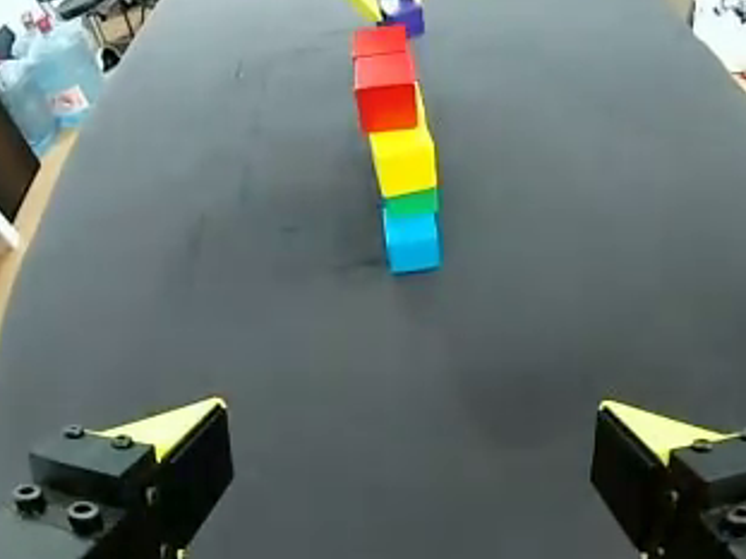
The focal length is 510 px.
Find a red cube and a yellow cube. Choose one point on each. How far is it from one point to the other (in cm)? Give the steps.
Red cube: at (382, 80), depth ~ 24.4 cm
Yellow cube: at (404, 152), depth ~ 25.4 cm
Difference in the image plane ~ 3.7 cm
Depth difference = 25.4 - 24.4 = 1.0 cm
Total distance = sqrt(difference in the image plane**2 + depth difference**2) = sqrt(3.7**2 + 1.0**2) = 3.8 cm
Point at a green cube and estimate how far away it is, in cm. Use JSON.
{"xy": [416, 202], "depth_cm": 28.4}
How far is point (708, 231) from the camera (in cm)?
31.2
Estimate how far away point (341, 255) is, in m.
0.327
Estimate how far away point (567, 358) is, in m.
0.268
